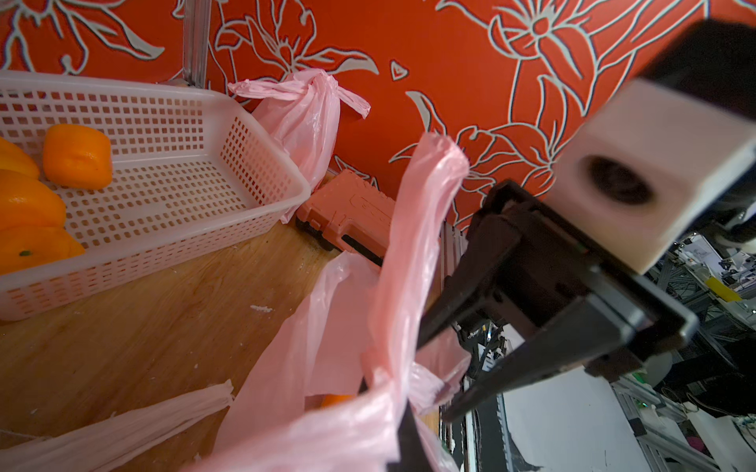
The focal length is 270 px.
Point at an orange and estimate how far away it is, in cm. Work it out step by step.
Location: (77, 164)
Endpoints: (74, 187), (82, 126)
Size in the image = √((82 - 74)² + (187 - 126)²) = 62 px
Actual size ≈ 7.0 cm
Depth = focal length · actual size / size in the image = 270 · 7.0 / 62 = 30.5 cm
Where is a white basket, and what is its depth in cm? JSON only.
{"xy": [206, 181], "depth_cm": 45.3}
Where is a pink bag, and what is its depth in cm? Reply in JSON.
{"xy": [297, 112], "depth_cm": 43.5}
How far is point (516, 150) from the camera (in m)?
0.645
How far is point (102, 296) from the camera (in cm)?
28.8
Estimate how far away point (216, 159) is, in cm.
49.0
